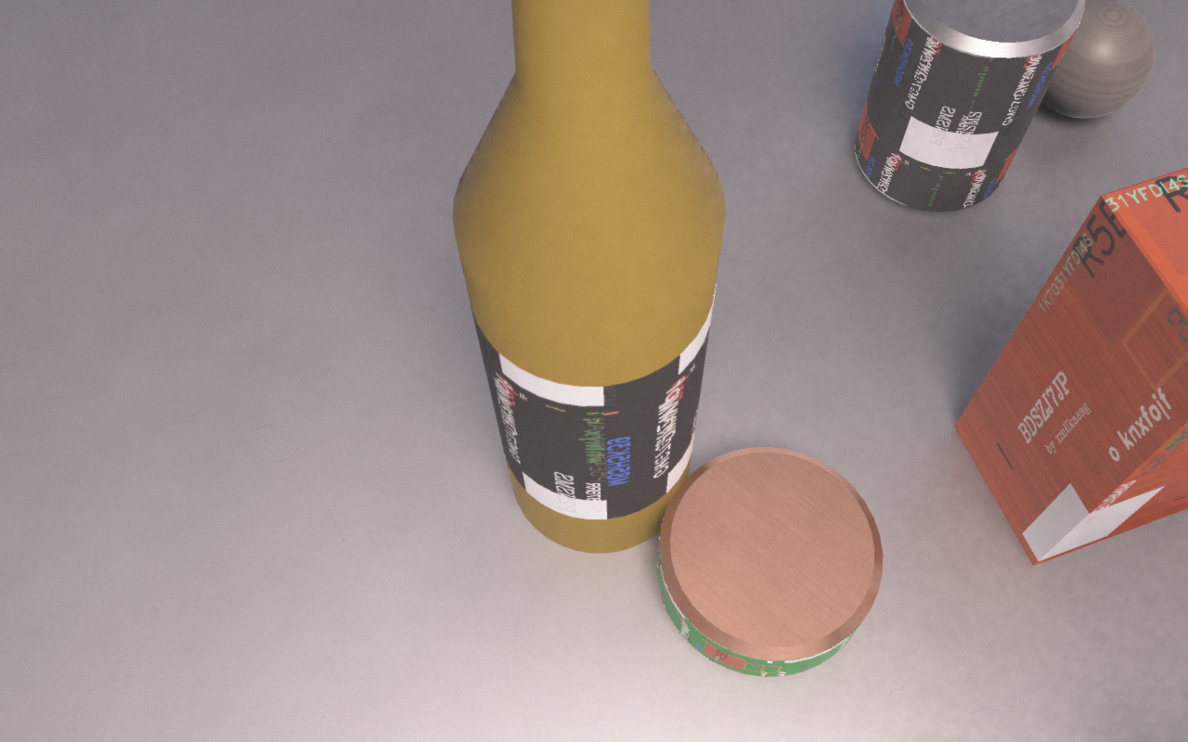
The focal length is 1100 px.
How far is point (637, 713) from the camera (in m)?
0.421
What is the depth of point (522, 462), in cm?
39.5
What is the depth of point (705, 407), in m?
0.482
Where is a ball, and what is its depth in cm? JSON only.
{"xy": [1103, 61], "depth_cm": 50.9}
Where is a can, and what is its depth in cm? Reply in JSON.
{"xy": [768, 561], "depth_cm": 41.2}
